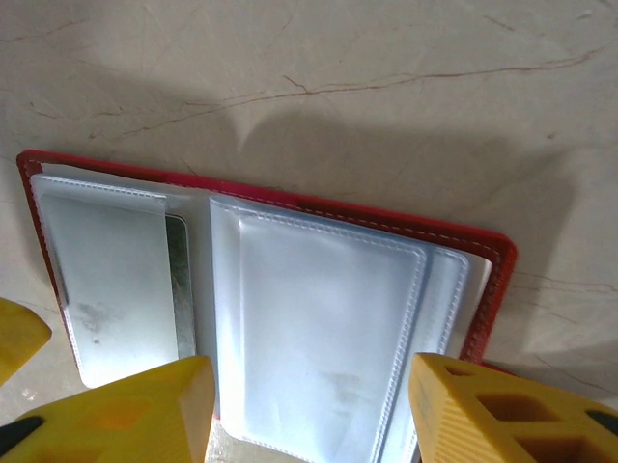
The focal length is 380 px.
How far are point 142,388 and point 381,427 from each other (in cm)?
7.9

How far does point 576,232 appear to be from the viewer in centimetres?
9.0

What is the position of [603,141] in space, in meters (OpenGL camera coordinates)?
(0.065, 0.020, -0.082)

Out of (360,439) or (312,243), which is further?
(360,439)

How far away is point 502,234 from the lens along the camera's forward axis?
96 millimetres

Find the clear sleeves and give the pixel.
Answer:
[328, 329]

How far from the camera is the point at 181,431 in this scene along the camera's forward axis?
70 millimetres

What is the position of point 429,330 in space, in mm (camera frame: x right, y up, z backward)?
(33, -26, -101)

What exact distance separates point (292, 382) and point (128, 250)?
69 mm

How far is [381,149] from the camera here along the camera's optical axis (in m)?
0.097

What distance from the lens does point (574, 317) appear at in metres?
0.098

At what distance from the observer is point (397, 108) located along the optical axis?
0.092m

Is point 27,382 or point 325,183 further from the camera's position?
point 27,382

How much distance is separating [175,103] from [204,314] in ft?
0.220

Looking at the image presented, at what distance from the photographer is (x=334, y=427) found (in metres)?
0.126

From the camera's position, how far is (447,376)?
76mm

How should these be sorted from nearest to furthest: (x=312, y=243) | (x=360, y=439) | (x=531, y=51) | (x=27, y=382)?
(x=531, y=51) → (x=312, y=243) → (x=360, y=439) → (x=27, y=382)

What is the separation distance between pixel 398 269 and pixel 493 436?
47 mm
